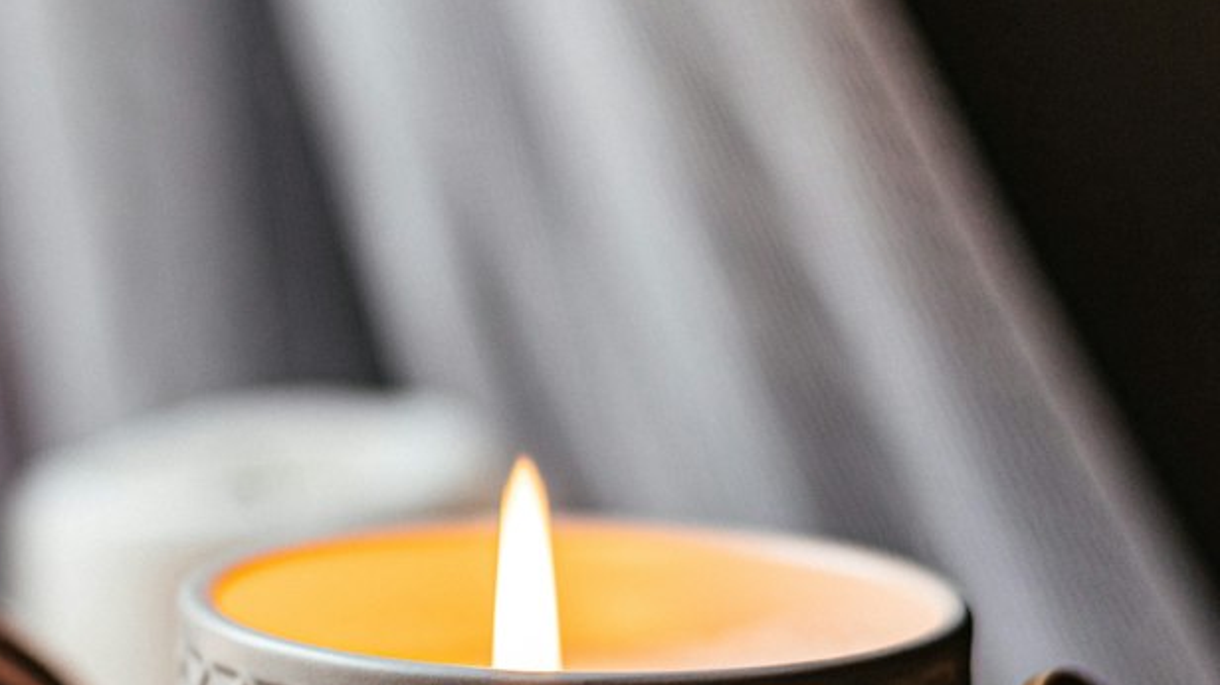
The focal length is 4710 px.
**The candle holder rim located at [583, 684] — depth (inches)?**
19.3 inches

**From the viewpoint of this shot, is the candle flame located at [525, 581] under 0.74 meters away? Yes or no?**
yes

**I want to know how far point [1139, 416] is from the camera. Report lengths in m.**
0.618 meters

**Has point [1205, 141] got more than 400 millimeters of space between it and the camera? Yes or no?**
yes

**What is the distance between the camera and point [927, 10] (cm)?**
62.0 centimeters

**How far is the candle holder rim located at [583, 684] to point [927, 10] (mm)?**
167 millimeters

